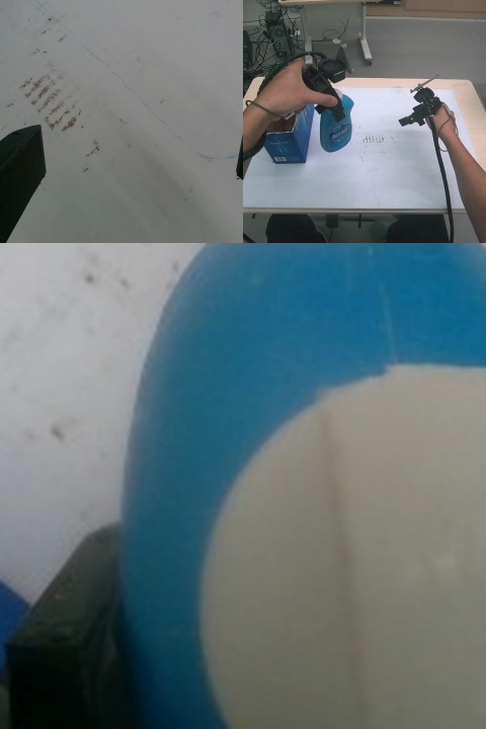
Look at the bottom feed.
measured depth of the white cap at <451, 619>: 5.3 cm
measured depth of the spot at <122, 655>: 8.3 cm
measured depth of the spot at <151, 648>: 7.8 cm
measured depth of the spot at <73, 394>: 35.5 cm
measured depth of the spot at <31, 714>: 7.3 cm
measured depth of the spot at <425, 701>: 5.3 cm
distance from camera to the spot at <105, 329>: 35.4 cm
